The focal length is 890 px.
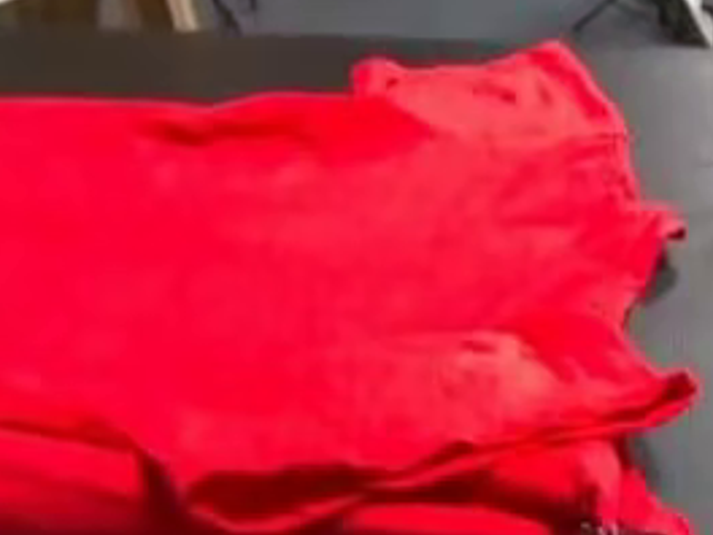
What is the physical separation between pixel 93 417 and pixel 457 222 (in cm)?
17.2

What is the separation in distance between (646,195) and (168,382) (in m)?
0.24

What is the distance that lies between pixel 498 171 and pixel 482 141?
0.112 feet

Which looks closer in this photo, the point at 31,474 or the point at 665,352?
the point at 31,474

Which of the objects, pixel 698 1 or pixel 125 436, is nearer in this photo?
pixel 125 436

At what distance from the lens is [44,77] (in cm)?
66.5

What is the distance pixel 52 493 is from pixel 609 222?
0.22 m

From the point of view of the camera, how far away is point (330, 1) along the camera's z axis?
3.94m

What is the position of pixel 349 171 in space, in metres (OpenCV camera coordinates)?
(-0.001, -0.044, 0.433)

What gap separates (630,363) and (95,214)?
0.814 ft

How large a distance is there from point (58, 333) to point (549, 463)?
181 mm

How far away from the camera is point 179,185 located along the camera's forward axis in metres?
0.44

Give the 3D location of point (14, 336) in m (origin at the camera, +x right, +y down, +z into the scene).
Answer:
(-0.113, 0.025, 0.337)

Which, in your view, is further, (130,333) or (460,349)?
(130,333)

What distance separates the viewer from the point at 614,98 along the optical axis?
1.741ft

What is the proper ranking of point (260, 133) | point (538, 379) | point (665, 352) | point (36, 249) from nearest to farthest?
point (538, 379), point (665, 352), point (36, 249), point (260, 133)

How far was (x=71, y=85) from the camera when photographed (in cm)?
64.4

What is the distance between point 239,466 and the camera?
0.23 meters

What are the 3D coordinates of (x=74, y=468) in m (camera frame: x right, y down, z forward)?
(-0.073, 0.054, 0.256)

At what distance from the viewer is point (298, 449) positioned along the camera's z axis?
0.24m

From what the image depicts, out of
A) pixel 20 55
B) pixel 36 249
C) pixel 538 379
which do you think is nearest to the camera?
pixel 538 379

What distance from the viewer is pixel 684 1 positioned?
2.88m

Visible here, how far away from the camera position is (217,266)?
36.9 centimetres
